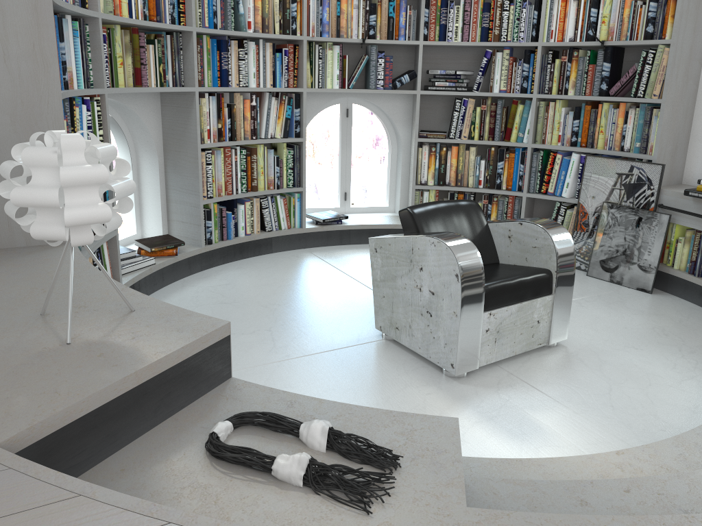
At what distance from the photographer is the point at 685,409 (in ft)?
8.75

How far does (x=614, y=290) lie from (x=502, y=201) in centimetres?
121

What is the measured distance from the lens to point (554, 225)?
3.19 m

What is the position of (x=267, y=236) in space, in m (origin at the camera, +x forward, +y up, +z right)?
(4.78, 0.06, -0.66)

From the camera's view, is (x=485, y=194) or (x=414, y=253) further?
(x=485, y=194)

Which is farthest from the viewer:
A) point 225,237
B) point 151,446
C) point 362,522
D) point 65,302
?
point 225,237

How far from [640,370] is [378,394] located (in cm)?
135

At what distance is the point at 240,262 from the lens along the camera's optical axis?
181 inches

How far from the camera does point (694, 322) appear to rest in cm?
365

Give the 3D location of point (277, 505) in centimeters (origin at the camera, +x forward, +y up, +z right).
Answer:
(124, -53, -15)

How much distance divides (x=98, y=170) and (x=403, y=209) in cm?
202

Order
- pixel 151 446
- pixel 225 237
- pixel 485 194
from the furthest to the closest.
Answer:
pixel 485 194
pixel 225 237
pixel 151 446

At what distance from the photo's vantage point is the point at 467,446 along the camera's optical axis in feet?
7.72

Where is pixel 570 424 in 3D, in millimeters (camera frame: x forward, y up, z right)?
(2522, -748, 909)

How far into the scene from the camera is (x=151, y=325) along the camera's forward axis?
1.68m

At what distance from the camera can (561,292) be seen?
124 inches

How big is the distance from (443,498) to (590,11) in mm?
3809

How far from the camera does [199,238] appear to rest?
432 centimetres

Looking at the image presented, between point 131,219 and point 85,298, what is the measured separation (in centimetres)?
1380

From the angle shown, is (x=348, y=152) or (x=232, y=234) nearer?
(x=232, y=234)

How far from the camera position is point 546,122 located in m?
4.74

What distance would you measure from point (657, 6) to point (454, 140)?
1674 millimetres

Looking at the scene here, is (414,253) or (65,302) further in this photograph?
(414,253)
